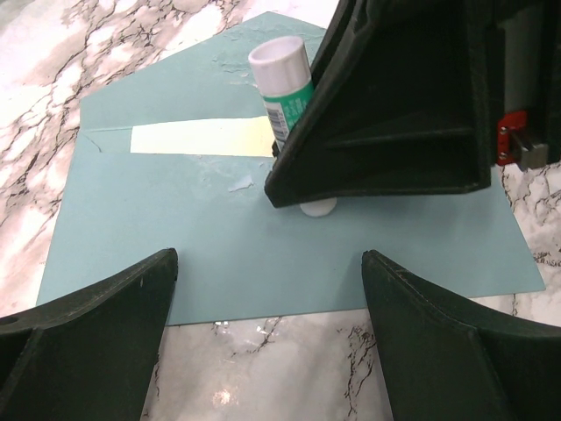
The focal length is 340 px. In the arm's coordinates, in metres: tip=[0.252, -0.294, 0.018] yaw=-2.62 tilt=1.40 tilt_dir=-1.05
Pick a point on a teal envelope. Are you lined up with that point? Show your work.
Teal envelope: pixel (256, 260)
Going straight down, the gripper lands at: (268, 262)
Error right in the picture ≈ -0.005 m
Error up in the picture ≈ 0.001 m
Picture right, in the arm's axes = (cos(yaw), sin(yaw)) = (cos(-2.62), sin(-2.62)) = (-0.867, -0.498)
Picture up, in the arm's axes = (-sin(yaw), cos(yaw)) = (0.498, -0.867)
Move = error right × picture right + error up × picture up = -0.005 × (-0.867, -0.498) + 0.001 × (0.498, -0.867) = (0.005, 0.002) m
Target = tip + move = (0.252, -0.294) + (0.005, 0.002) = (0.257, -0.292) m
Distance to move = √(0.005² + 0.002²) = 0.005 m
Lined up (within 0.02 m)? 0.005 < 0.02, so yes
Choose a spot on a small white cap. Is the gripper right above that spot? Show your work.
Small white cap: pixel (279, 63)
Going straight down, the gripper lands at: (268, 262)
Error right in the picture ≈ 0.006 m
Error up in the picture ≈ 0.039 m
Picture right, in the arm's axes = (cos(yaw), sin(yaw)) = (cos(-2.62), sin(-2.62)) = (-0.867, -0.498)
Picture up, in the arm's axes = (-sin(yaw), cos(yaw)) = (0.498, -0.867)
Move = error right × picture right + error up × picture up = 0.006 × (-0.867, -0.498) + 0.039 × (0.498, -0.867) = (0.014, -0.037) m
Target = tip + move = (0.252, -0.294) + (0.014, -0.037) = (0.266, -0.331) m
Distance to move = √(0.014² + (-0.037)²) = 0.040 m
Lined up (within 0.02 m)? 0.040 ≥ 0.02, so no
